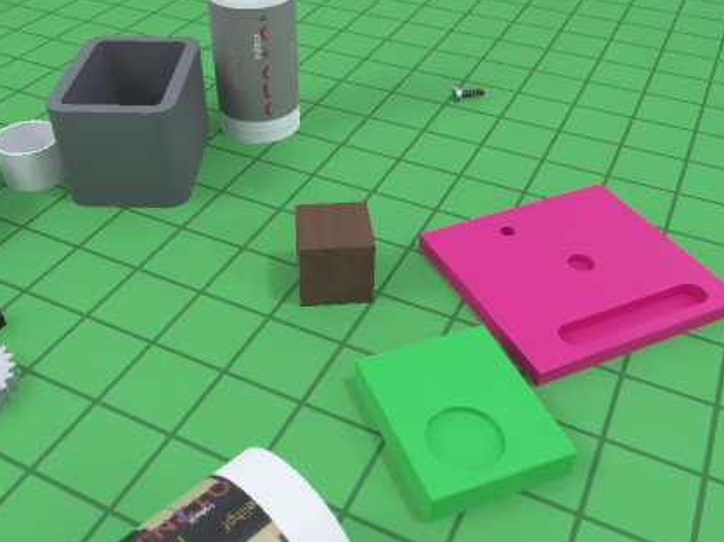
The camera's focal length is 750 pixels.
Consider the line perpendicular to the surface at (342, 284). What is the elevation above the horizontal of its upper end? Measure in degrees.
0
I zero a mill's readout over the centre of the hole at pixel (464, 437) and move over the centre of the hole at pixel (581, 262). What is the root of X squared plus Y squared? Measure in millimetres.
132
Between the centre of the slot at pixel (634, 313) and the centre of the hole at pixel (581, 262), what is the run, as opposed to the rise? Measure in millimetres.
39
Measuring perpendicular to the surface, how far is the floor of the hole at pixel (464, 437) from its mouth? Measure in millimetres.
3
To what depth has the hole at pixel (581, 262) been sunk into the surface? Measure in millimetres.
5
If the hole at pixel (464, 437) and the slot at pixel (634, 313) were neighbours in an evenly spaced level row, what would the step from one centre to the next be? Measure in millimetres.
115
